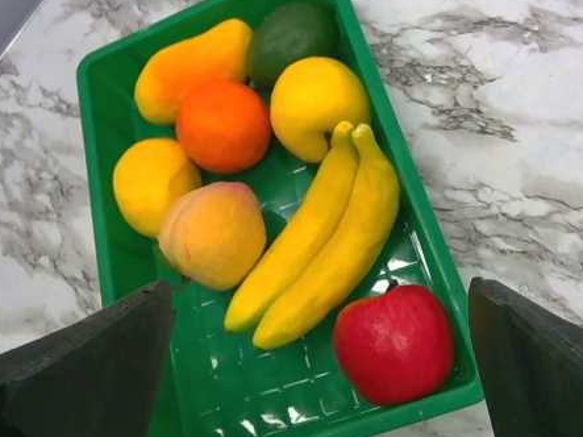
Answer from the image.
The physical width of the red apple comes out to 2.9 inches.
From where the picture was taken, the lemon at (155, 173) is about 15.7 inches away.
